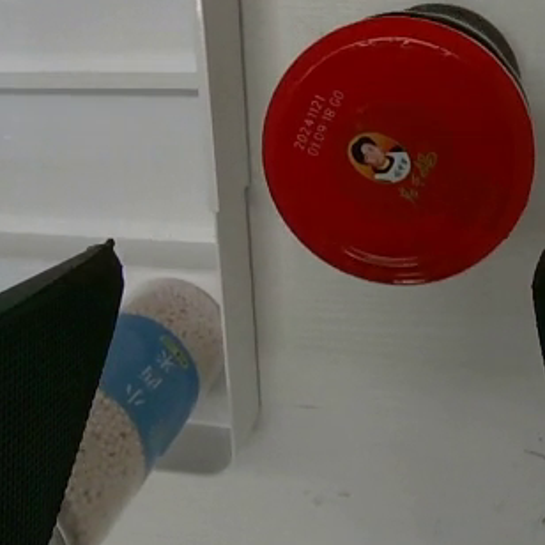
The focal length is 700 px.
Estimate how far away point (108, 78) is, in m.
0.311
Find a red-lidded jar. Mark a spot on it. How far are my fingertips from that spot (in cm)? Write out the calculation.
Where the fingertips would meet: pixel (324, 261), depth: about 14.9 cm
Red-lidded jar: pixel (399, 138), depth: about 16.1 cm
Ahead = object depth - fingertip depth = 16.1 - 14.9 = 1.2 cm
Right of the fingertips: about 1.7 cm
Down from the fingertips: about -2.7 cm
Total distance = sqrt(ahead^2 + right^2 + down^2) = sqrt(1.2^2 + 1.7^2 + (-2.7)^2) = 3.4 cm
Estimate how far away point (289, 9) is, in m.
0.294
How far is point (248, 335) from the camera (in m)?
0.330
